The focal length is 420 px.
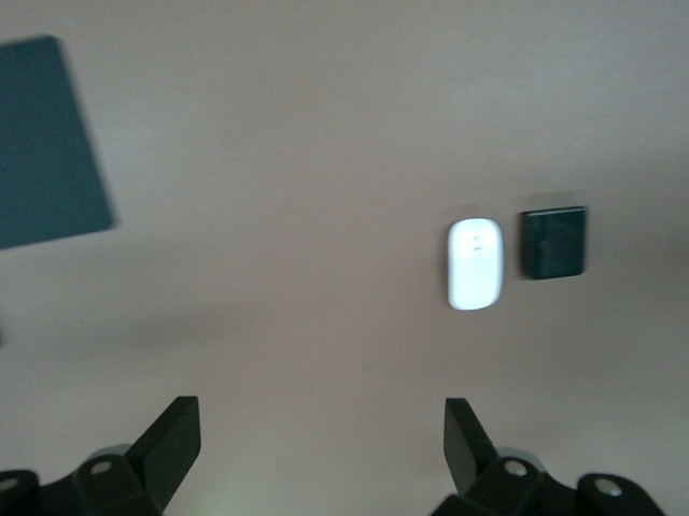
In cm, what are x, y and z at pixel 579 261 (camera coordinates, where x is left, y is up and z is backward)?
(-28.1, 0.1, -50.2)

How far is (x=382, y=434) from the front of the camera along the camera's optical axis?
56.3 cm

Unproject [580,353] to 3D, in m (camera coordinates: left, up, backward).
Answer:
(-0.307, -0.120, -0.547)

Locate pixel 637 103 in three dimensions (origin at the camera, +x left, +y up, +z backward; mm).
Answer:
(-333, 183, -475)

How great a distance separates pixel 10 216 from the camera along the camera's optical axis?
0.474 m

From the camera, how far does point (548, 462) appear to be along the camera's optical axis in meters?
0.586

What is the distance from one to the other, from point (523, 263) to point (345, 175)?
245mm

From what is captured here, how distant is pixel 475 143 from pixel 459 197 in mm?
63

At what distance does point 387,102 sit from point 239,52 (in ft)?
0.548

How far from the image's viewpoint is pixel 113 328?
1.678 feet

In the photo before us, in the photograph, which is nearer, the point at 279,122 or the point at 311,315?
the point at 279,122

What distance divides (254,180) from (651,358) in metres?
0.565

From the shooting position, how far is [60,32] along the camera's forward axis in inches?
16.94

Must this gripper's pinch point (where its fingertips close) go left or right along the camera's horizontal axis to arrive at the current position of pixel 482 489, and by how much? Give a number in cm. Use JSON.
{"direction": "right", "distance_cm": 4.1}

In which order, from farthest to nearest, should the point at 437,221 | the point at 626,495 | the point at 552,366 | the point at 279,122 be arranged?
the point at 552,366, the point at 437,221, the point at 279,122, the point at 626,495

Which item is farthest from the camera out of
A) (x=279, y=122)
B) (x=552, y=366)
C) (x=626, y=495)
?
(x=552, y=366)

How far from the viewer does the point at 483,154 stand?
1.574ft

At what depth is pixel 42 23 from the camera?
1.403ft

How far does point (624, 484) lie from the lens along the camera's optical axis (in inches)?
3.77

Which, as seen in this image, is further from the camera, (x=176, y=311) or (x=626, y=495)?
(x=176, y=311)

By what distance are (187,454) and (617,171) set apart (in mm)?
543

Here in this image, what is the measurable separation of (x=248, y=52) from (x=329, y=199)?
179mm

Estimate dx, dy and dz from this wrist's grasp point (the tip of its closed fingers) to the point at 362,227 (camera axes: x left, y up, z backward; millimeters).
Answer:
(-27, 104, -329)

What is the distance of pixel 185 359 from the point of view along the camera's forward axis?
52.5 cm

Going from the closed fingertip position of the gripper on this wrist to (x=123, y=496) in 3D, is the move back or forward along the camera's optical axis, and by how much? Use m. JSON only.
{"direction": "back", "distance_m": 0.075}

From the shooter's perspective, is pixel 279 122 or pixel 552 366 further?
pixel 552 366

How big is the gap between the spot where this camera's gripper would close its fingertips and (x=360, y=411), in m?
0.412
